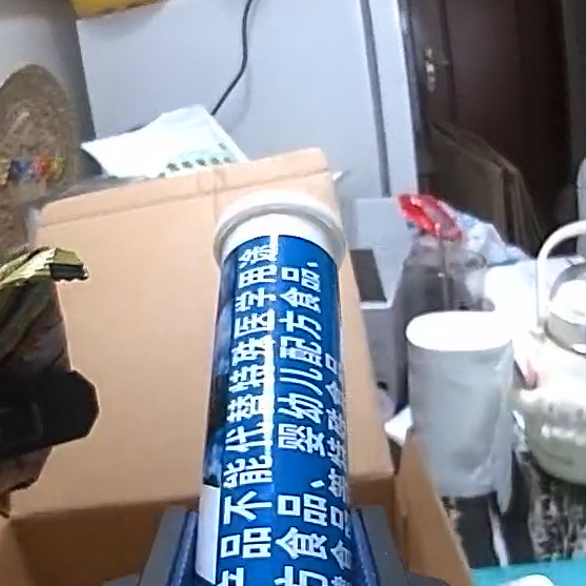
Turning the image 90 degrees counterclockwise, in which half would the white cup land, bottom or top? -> Top.
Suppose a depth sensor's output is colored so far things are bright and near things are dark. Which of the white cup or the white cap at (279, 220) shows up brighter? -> The white cup.
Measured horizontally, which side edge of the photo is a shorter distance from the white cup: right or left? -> Right.
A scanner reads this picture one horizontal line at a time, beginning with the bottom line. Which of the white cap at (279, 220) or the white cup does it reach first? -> The white cup.
